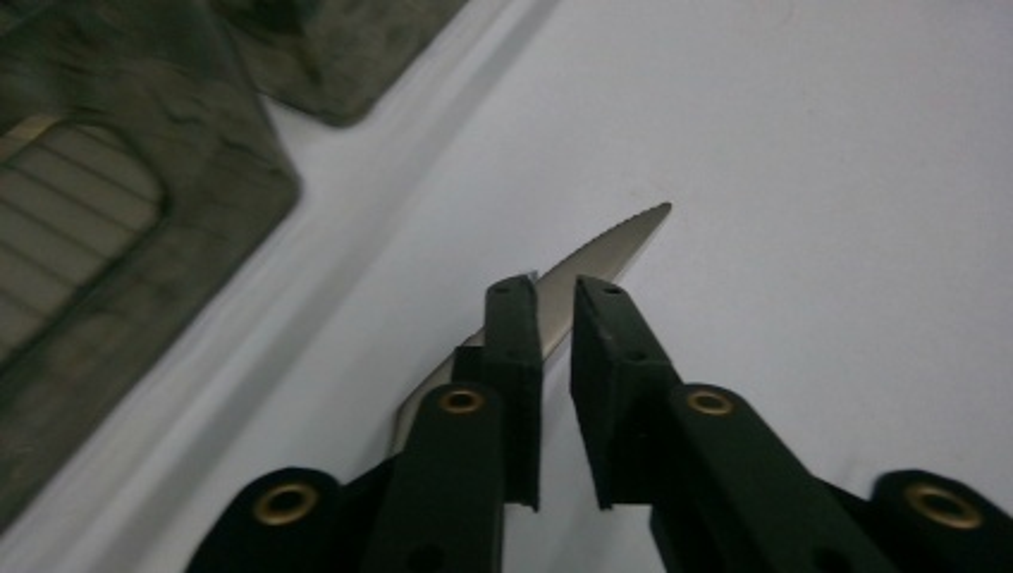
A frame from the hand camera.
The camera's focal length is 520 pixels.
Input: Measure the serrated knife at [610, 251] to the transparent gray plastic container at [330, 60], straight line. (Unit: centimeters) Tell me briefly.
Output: Straight line: 9.8 cm.
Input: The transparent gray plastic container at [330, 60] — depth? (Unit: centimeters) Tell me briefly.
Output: Depth: 15.0 cm.
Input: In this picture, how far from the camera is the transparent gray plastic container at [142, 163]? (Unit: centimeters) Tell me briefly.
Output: I'd estimate 10.6 cm.
